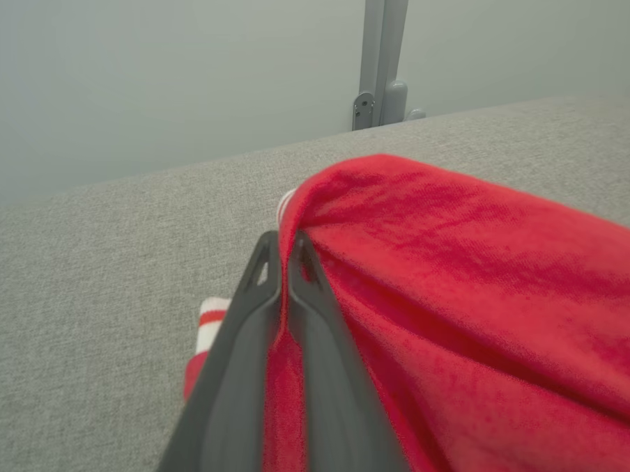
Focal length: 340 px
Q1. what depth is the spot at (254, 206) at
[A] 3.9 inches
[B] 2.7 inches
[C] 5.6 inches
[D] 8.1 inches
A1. D

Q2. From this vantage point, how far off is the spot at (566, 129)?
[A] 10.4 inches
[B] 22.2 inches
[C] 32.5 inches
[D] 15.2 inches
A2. A

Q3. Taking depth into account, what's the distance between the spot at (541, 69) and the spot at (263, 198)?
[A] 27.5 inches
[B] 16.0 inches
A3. A

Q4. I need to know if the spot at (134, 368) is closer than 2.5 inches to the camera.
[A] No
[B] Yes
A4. A

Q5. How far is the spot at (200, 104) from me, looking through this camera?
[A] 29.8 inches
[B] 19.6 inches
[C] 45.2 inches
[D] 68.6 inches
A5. B

